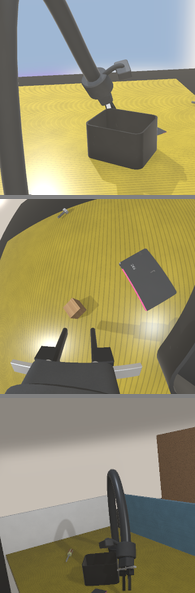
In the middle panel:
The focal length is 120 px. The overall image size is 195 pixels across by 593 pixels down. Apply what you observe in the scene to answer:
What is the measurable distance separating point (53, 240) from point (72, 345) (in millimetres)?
240

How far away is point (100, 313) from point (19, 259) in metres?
0.316

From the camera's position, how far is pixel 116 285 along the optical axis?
17.9 cm

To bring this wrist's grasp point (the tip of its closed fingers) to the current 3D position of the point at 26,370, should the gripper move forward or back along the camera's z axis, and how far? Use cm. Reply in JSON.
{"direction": "back", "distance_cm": 8.0}

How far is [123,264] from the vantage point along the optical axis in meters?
0.181

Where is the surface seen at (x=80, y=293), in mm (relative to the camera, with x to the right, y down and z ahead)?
(-27, -6, 198)

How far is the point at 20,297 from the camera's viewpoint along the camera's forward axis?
0.262 metres

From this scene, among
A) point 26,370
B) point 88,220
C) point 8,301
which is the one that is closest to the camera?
point 26,370

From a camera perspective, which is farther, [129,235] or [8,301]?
[8,301]

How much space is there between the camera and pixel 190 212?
0.494 feet

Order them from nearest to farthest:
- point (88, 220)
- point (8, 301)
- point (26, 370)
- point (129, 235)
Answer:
point (26, 370) → point (129, 235) → point (88, 220) → point (8, 301)

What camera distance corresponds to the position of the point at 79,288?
201 mm

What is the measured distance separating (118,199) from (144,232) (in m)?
0.131

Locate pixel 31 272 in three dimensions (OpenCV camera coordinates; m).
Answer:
(-0.164, -0.061, 0.263)

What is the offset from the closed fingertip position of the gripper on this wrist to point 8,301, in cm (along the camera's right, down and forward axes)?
(-23.3, -3.3, 12.9)

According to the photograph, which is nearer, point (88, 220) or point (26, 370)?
point (26, 370)

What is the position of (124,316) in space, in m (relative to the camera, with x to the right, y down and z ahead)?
(0.038, 0.028, 0.164)

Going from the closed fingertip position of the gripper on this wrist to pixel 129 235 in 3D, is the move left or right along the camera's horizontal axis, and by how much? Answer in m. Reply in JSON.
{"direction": "right", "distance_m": 0.083}

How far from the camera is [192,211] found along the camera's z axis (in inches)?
5.86

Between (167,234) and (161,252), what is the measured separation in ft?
0.143

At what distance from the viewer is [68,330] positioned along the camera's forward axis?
0.191m

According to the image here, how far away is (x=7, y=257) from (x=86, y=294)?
40.2 centimetres

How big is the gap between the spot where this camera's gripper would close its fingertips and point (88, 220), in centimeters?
23.3

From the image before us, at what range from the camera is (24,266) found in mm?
284

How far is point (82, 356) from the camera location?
17.2cm

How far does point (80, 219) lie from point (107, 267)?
158 mm
